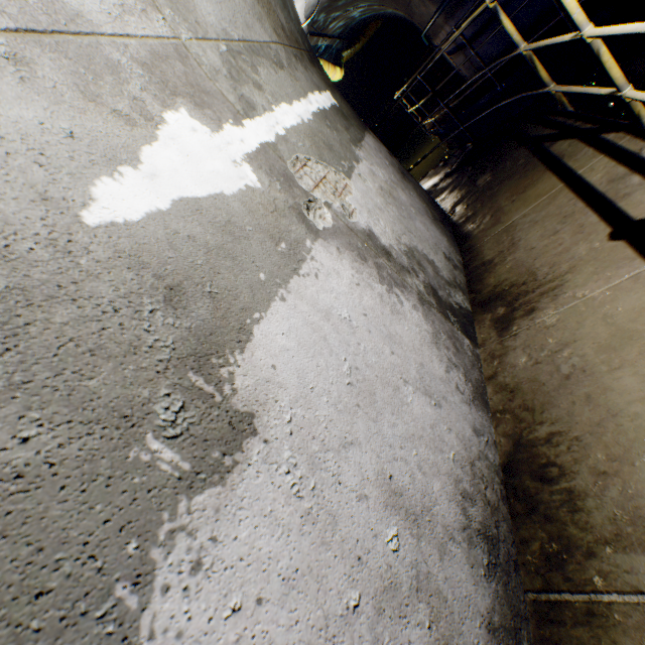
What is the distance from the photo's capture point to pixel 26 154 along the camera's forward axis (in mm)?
733

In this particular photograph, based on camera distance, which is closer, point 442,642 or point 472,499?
point 442,642

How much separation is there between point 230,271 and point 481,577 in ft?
4.18

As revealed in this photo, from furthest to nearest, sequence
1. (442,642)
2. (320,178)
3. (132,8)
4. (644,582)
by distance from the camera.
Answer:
(320,178) > (132,8) > (644,582) > (442,642)

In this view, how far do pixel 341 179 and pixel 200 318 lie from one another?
5.04 ft

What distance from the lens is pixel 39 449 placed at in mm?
528

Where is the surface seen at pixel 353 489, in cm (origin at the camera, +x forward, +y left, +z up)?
(90, -9, -47)

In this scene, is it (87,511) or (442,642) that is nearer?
(87,511)

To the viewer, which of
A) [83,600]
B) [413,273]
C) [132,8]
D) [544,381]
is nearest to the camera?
[83,600]

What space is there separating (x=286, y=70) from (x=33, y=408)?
8.53 feet

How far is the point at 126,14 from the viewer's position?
118 centimetres

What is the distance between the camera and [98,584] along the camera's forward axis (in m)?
0.50

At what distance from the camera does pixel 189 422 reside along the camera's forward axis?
0.71 m

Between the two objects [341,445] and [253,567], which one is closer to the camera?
[253,567]

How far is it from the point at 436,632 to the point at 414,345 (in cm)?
101

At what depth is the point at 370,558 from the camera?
0.83 m

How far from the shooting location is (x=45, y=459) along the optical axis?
0.53m

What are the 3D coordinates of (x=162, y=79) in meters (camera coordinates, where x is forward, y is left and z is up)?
(1.21, 0.60, 0.91)

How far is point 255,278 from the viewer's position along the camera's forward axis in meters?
1.07

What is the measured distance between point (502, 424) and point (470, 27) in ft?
27.7

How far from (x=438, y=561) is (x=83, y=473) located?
38.7 inches

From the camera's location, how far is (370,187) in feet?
7.63

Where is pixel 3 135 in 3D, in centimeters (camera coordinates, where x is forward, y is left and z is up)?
(72, 71, 41)
